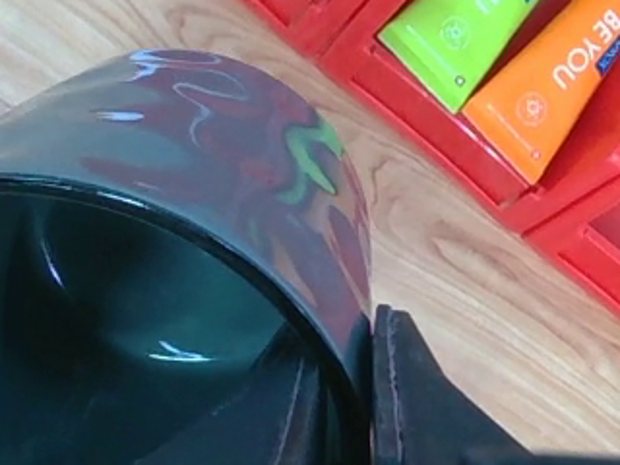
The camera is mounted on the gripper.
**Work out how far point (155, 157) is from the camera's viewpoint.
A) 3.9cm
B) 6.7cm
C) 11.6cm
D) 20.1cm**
C)

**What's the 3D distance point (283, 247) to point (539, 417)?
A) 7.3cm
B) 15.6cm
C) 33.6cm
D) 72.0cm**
C)

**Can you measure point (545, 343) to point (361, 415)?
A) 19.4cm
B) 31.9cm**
B)

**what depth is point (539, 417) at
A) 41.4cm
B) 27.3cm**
A)

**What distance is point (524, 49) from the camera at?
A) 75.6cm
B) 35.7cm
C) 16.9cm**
B)

